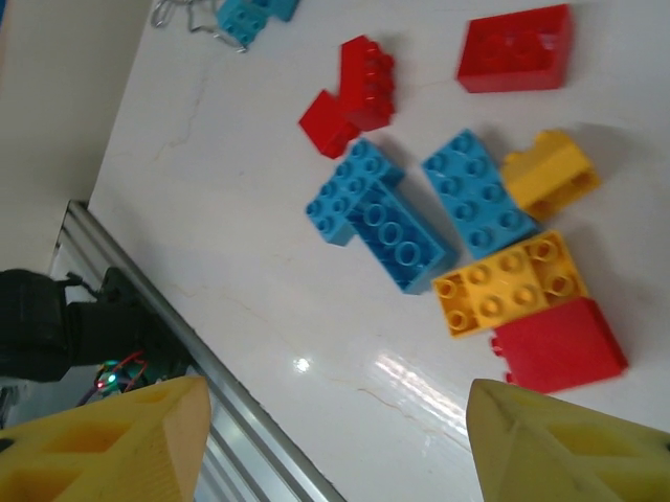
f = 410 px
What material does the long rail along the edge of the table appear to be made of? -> The rail appears to be made of metal.
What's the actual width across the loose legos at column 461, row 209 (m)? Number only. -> 0.029
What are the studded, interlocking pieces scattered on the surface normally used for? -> Building toy structures
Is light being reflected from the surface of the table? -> Yes, bright reflections are visible on the surface of the table.
